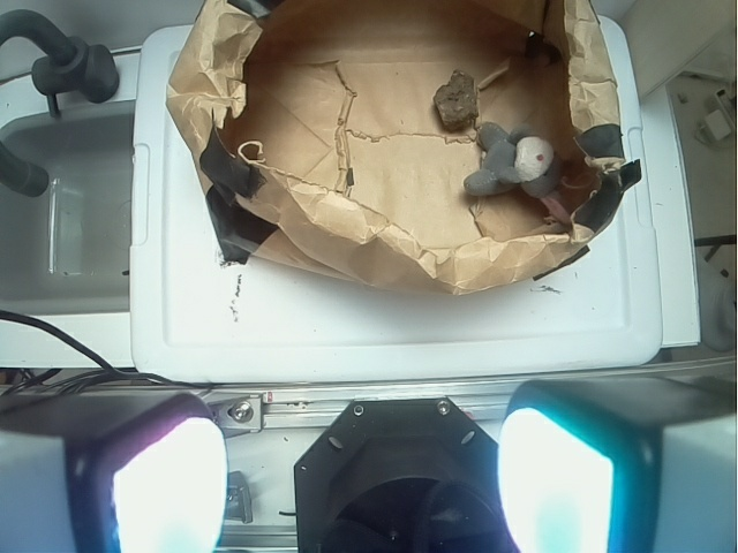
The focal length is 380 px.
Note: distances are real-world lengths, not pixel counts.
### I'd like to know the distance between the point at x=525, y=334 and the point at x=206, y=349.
24.8 centimetres

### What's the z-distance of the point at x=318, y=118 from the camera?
30.8 centimetres

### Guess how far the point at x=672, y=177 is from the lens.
30.1 centimetres

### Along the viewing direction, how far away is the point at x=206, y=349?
29.3 centimetres

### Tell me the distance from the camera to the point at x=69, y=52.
27.4 centimetres

